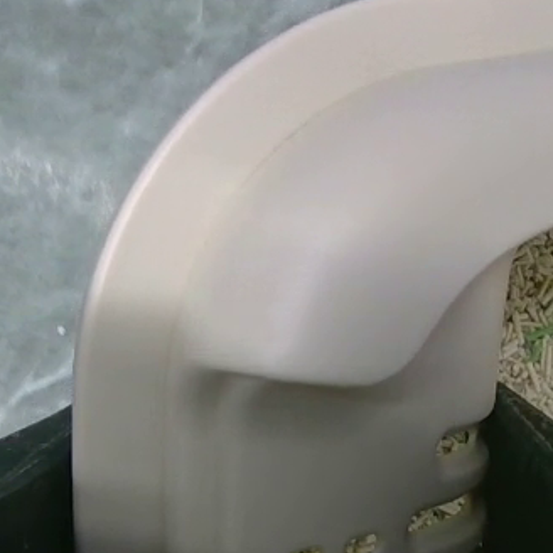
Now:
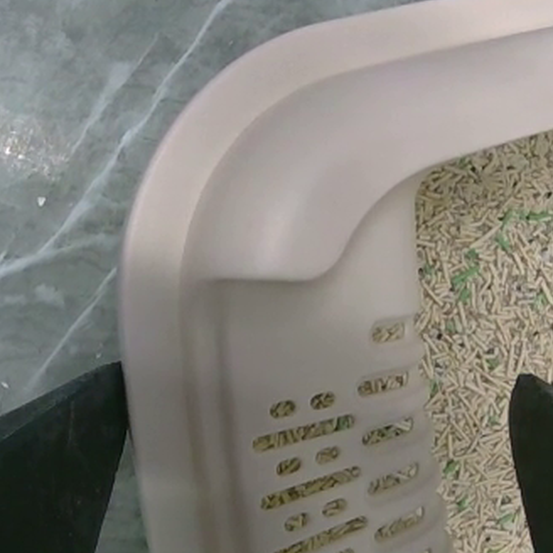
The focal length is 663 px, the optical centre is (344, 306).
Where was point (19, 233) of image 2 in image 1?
[44, 357]
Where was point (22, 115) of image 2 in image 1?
[47, 263]
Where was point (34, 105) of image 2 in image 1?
[56, 254]
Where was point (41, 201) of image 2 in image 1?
[61, 331]
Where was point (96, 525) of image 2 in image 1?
on the gripper
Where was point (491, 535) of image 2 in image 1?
out of view
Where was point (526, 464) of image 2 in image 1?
on the gripper
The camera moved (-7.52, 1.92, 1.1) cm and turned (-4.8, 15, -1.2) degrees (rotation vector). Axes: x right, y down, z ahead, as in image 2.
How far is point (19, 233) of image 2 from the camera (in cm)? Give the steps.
Match in image 1: (44, 357)
Lens distortion: small
Without the rotation = (44, 357) rotated by (4.8, -15, 1.2) degrees = (-199, 296)
Disparity in x = -199 - 19 = -218 px
Pixels from centre = -199 - 344 = -543 px
Depth = (focal length * move right - pixels from centre * move ahead) / disparity = (663 * (-7.52) - (-543) * 1.1) / (-218) = (-4985.76 - (-597.3)) / (-218) = -4388.46 / (-218) = 20.1 cm
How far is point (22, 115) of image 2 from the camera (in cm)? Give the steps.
Match in image 1: (47, 263)
Lens distortion: small
Without the rotation = (47, 263) rotated by (4.8, -15, 1.2) degrees = (-198, 184)
Disparity in x = -198 - 22 = -220 px
Pixels from centre = -198 - 344 = -542 px
Depth = (focal length * move right - pixels from centre * move ahead) / disparity = (663 * (-7.52) - (-542) * 1.1) / (-220) = (-4985.76 - (-596.2)) / (-220) = -4389.56 / (-220) = 20.0 cm
